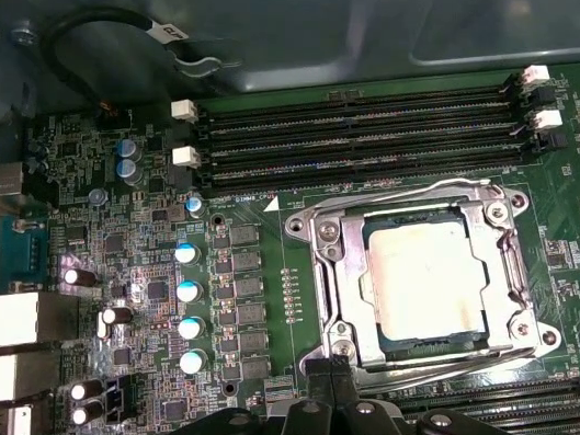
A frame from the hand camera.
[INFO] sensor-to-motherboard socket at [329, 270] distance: 0.172 m
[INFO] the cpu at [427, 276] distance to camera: 0.167 m
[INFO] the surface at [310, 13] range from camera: 0.153 m
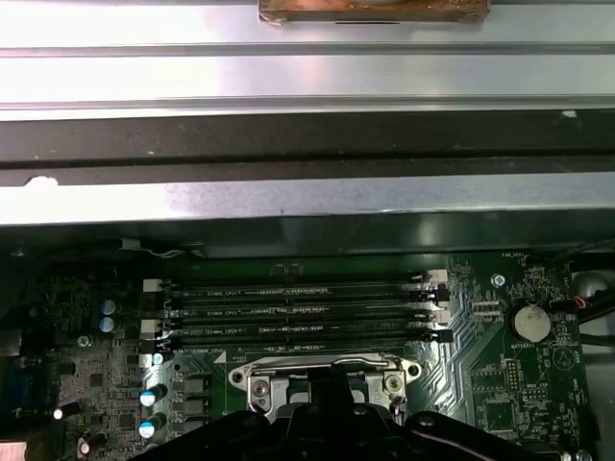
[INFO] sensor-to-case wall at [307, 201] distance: 0.066 m
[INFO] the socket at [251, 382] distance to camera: 0.199 m
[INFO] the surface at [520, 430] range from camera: 0.201 m
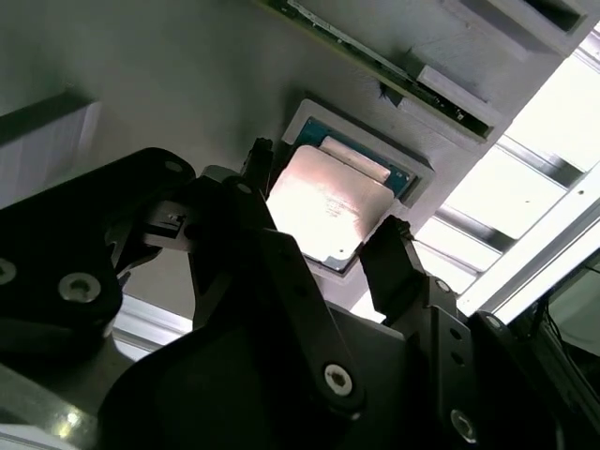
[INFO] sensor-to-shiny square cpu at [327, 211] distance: 0.147 m
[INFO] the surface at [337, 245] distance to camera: 0.155 m
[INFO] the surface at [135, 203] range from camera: 0.088 m
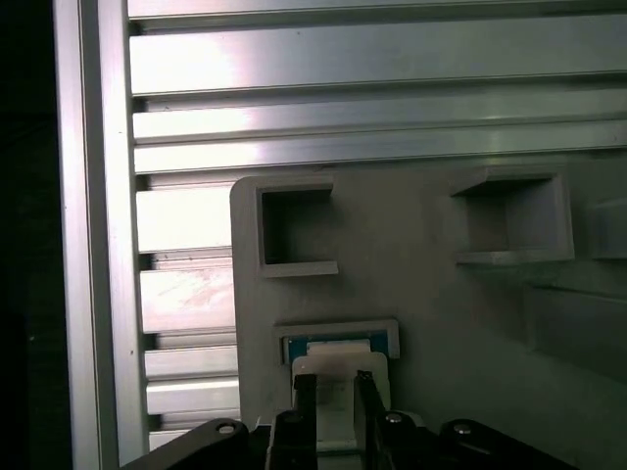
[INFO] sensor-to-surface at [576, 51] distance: 0.201 m
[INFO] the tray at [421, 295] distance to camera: 0.189 m
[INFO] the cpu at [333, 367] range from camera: 0.171 m
